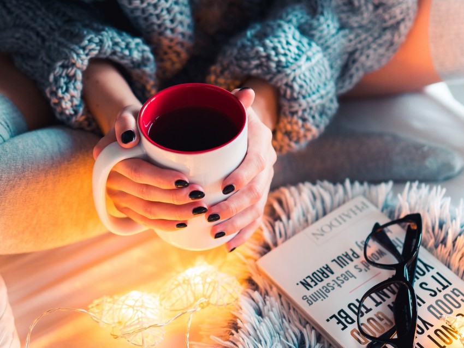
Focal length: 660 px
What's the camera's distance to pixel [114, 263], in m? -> 0.637m
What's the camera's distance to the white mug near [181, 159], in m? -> 0.470m
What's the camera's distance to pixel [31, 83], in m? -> 0.668m
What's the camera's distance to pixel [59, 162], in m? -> 0.595m
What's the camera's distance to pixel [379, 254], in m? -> 0.596m
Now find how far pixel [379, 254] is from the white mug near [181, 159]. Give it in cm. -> 22.7cm
